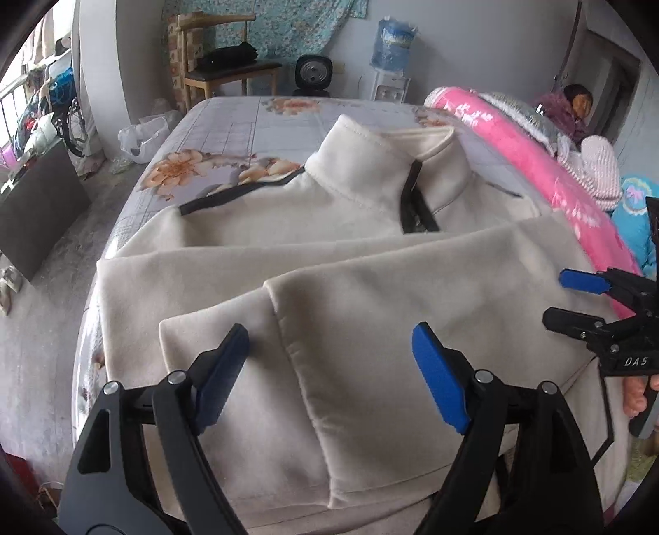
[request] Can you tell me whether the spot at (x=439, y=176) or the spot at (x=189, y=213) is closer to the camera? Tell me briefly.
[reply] The nearer one is the spot at (x=189, y=213).
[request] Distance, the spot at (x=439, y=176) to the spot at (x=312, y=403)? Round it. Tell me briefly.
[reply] Straight line: 22 cm.
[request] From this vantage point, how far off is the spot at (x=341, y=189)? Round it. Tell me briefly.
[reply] Its depth is about 20 cm.
